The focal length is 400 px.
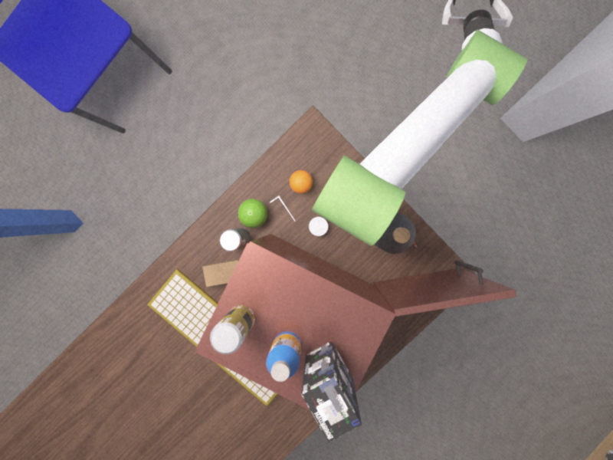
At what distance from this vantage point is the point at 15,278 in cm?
210.2

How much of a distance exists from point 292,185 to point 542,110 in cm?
123.7

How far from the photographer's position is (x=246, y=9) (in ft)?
6.576

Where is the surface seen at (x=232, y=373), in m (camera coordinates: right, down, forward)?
(-0.203, 0.395, 1.112)

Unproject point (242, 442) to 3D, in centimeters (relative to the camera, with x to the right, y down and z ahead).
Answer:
(-18.0, 59.7, 113.6)

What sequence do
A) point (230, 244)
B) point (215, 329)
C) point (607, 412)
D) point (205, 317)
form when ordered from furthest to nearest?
point (607, 412) > point (205, 317) > point (230, 244) > point (215, 329)

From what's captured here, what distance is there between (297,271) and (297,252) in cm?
20.0

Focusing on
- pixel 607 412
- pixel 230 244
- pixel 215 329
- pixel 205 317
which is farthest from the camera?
pixel 607 412

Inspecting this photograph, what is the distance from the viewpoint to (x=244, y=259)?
0.791 metres

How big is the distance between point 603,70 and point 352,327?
1.194 metres

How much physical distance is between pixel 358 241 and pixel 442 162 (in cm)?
109.9

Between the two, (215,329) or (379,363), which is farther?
(379,363)

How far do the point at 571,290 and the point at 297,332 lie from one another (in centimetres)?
179.0

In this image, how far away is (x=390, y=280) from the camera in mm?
1077

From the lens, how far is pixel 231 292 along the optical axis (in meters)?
0.794

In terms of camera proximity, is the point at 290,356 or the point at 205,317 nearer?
the point at 290,356

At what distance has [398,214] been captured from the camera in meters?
0.861

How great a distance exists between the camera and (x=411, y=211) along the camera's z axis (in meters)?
1.094

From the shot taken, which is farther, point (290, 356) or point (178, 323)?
point (178, 323)

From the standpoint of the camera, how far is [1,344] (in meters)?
2.119

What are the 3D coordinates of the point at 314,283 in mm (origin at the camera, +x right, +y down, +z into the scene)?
(16, 104, 787)

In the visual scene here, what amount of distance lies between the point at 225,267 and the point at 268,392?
1.201 ft

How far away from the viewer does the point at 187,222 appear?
6.745ft
